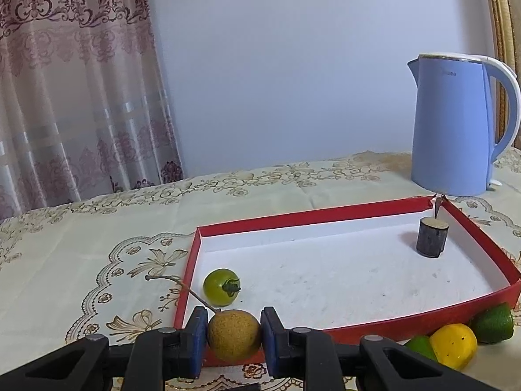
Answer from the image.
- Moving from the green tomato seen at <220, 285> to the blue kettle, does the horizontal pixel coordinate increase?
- yes
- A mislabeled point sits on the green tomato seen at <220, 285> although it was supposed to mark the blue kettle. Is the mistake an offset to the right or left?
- left
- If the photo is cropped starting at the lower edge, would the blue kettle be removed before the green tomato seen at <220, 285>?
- no
